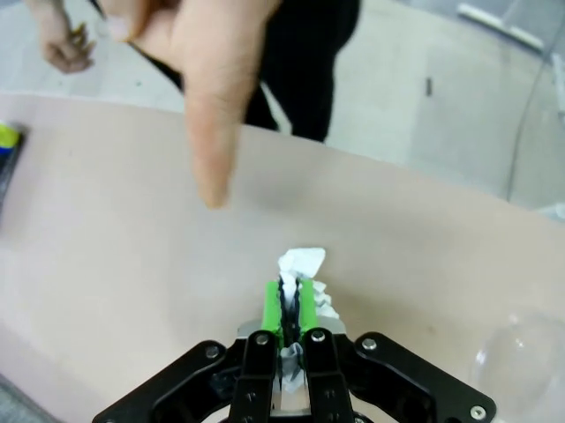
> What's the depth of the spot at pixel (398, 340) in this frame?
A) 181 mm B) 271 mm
A)
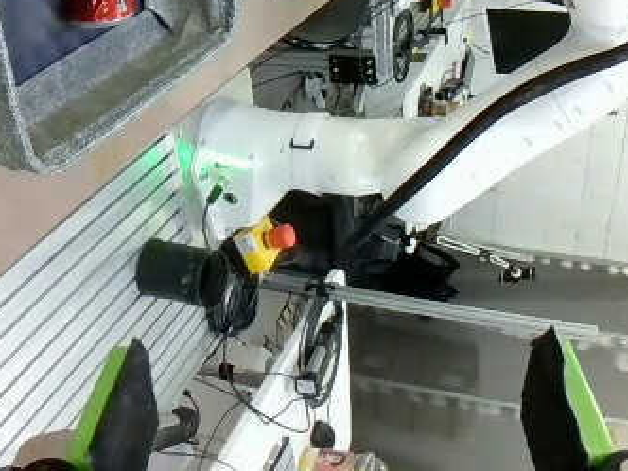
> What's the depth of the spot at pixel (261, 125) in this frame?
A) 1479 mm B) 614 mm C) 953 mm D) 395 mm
C)
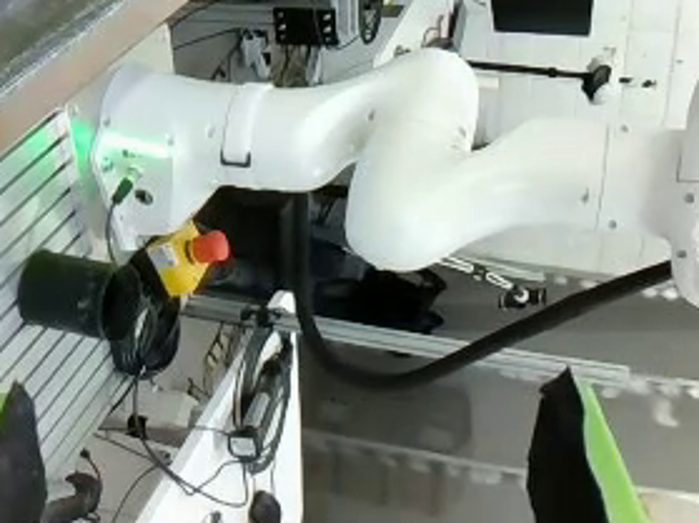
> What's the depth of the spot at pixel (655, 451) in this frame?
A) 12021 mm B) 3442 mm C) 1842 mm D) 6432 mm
B)
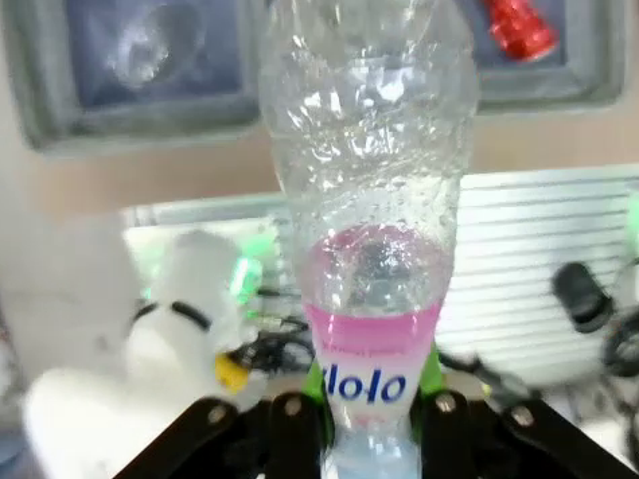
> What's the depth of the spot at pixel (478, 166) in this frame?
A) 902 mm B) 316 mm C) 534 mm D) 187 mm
C)
